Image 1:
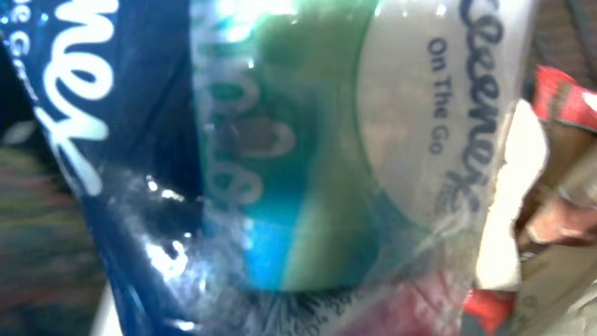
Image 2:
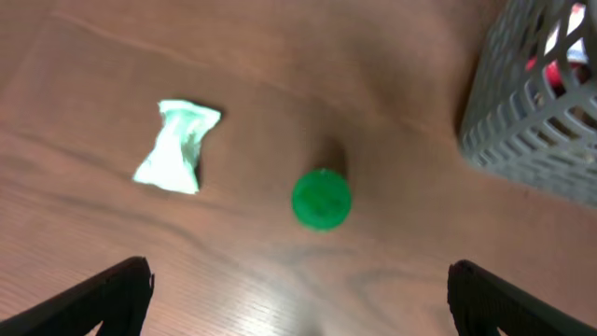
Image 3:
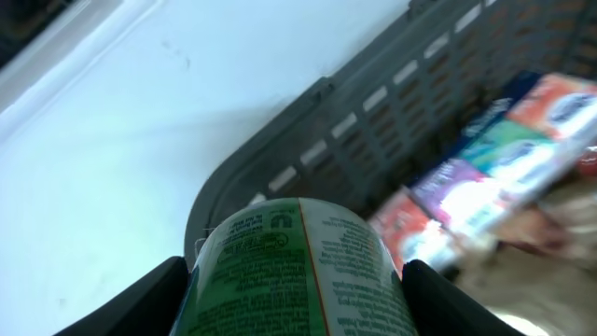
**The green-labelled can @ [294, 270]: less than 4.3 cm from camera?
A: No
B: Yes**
A

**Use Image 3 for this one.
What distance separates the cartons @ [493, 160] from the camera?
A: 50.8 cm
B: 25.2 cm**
B

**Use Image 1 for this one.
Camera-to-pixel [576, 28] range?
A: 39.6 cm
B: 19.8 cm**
A

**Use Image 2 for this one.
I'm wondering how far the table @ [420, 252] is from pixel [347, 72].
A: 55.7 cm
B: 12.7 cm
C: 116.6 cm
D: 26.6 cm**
D

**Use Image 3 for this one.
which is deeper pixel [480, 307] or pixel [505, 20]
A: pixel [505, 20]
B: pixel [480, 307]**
A

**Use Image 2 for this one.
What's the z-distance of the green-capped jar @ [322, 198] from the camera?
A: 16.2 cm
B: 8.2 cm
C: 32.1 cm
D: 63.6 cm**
C

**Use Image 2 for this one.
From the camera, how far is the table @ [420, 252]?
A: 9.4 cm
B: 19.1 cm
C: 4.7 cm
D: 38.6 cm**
D

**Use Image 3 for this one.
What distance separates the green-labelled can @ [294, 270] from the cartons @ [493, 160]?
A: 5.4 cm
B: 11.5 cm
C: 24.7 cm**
C

